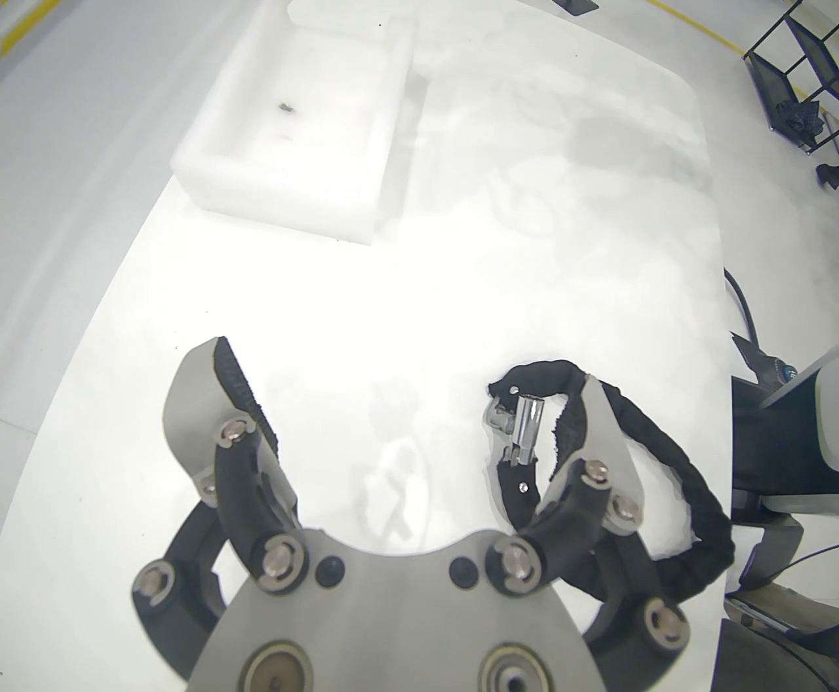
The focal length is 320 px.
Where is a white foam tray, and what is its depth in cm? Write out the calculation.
Position in the image: (290, 137)
Edges: (209, 92), (393, 133)
Size in pixels = sqrt((393 - 209)**2 + (133 - 92)**2) = 189 px
Actual size ~ 15.8 cm
Depth = focal length * actual size / size in pixels = 320 * 15.8 / 189 = 26.8 cm
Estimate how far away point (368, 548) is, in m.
0.221
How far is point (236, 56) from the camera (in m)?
0.261
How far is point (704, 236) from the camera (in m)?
0.358
